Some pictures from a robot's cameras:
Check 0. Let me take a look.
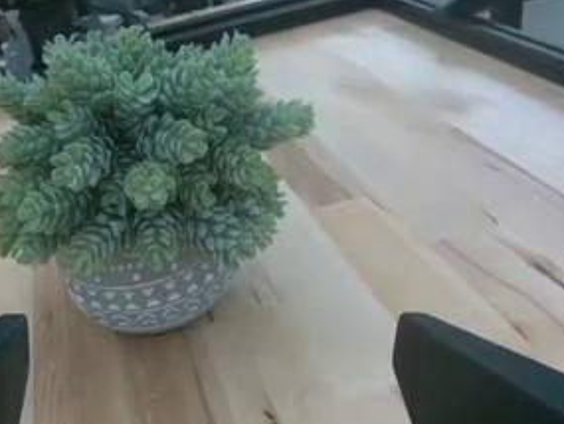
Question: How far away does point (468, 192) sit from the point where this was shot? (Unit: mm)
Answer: 409

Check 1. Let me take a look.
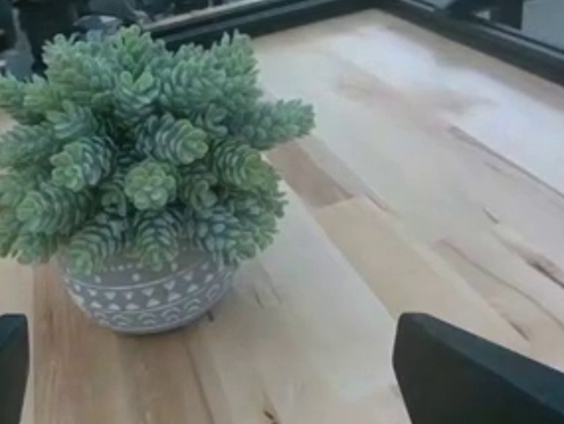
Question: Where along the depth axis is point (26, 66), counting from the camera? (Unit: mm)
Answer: 681

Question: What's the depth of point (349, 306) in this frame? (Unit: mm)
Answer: 330

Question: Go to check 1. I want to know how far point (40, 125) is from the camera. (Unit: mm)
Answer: 272

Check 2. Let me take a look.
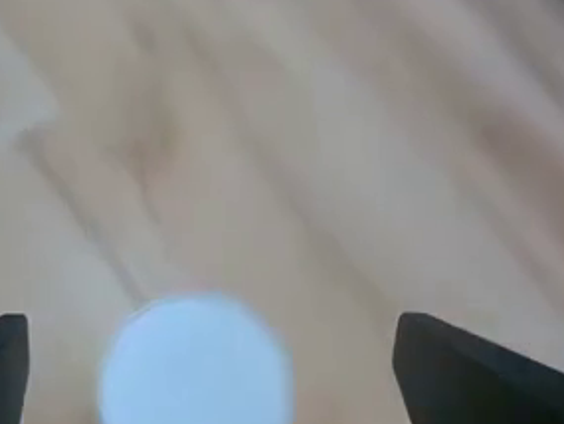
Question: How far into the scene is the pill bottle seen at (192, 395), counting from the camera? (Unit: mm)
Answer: 140

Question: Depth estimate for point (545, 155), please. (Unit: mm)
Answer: 281

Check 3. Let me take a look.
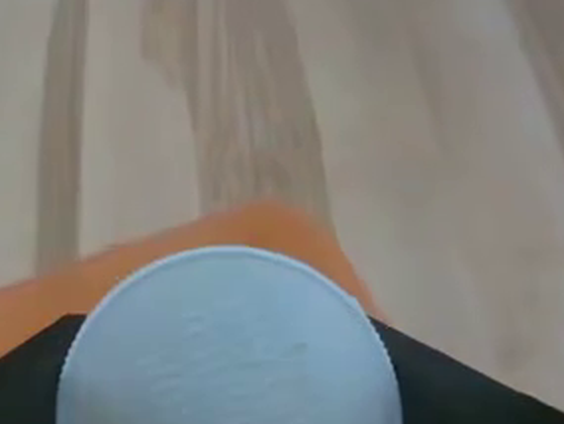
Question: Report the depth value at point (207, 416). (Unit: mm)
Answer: 78

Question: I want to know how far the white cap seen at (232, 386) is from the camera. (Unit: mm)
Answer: 79

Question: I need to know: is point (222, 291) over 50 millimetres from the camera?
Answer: Yep

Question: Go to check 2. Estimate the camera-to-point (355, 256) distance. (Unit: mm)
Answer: 239

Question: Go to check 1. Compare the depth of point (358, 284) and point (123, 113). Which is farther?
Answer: point (358, 284)

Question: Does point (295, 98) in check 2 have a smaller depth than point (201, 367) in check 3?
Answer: Nope

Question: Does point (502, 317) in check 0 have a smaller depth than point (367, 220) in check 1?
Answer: Yep

